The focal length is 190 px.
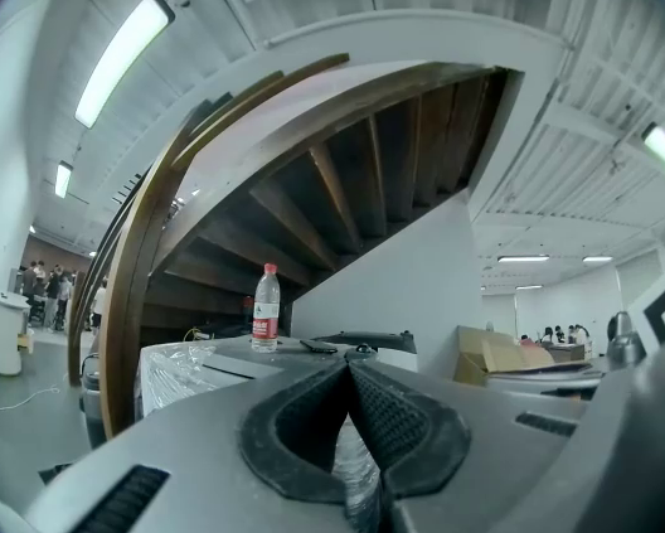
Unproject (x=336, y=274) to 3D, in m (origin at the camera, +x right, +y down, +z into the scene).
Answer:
(0.038, 0.065, 1.635)

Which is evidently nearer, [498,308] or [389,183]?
[389,183]

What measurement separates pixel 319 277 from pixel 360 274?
363mm

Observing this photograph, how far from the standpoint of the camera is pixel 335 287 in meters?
1.617

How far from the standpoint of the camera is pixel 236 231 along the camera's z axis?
0.840 m

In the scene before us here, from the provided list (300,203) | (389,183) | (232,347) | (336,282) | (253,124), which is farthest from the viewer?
(336,282)

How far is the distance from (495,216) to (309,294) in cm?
241.6

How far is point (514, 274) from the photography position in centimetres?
328.1

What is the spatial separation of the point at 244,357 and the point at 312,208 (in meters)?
0.799

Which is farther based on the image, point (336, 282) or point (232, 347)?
point (336, 282)

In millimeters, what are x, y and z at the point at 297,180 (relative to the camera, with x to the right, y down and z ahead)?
(-151, -369, 776)

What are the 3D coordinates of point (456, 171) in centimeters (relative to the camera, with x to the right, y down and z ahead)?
(96.2, -74.8, 123.5)

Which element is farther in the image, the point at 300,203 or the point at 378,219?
the point at 378,219

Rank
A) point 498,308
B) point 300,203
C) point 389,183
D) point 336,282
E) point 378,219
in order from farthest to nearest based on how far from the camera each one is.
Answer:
point 498,308
point 336,282
point 378,219
point 389,183
point 300,203

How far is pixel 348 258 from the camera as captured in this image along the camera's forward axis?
5.340ft

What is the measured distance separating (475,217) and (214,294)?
2.501 metres

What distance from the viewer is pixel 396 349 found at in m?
0.980

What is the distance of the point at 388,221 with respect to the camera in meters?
1.574

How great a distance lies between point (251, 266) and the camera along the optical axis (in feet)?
3.521

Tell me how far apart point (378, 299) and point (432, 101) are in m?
1.359

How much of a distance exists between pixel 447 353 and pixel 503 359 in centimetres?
59.8

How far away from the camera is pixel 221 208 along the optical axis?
61.7 cm

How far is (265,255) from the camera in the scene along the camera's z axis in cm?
105.5
